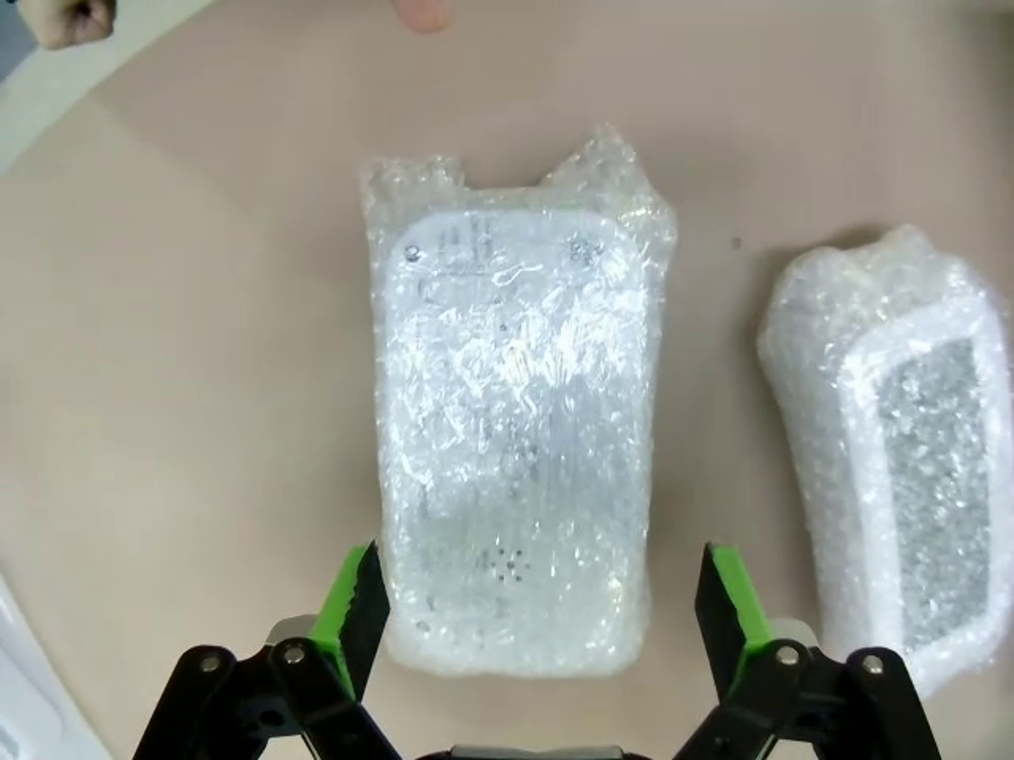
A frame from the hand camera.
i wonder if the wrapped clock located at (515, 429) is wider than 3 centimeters Yes
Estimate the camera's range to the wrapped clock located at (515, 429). 152 millimeters
